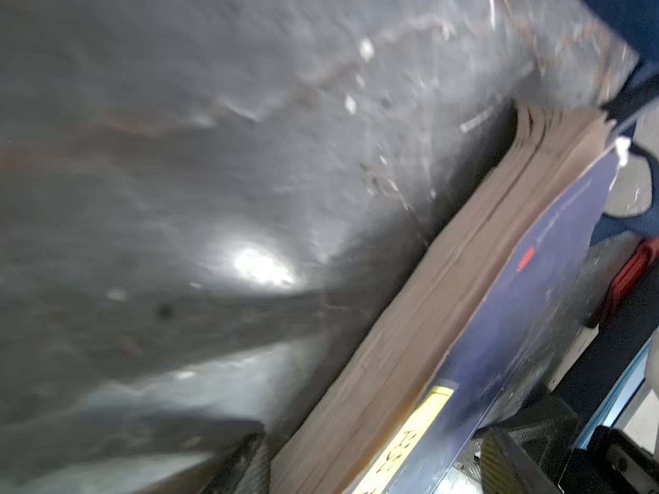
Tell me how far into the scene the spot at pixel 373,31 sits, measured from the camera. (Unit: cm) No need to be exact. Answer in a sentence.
The spot at pixel 373,31 appears at a camera distance of 7 centimetres.
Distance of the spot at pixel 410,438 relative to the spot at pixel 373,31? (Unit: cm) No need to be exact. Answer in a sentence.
The Euclidean distance from the spot at pixel 373,31 to the spot at pixel 410,438 measures 9 centimetres.
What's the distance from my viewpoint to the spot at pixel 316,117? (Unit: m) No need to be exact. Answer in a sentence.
The estimated depth of the spot at pixel 316,117 from the camera is 0.07 metres.
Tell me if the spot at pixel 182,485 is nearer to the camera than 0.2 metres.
Yes.
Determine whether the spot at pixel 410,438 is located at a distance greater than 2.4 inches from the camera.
Yes.
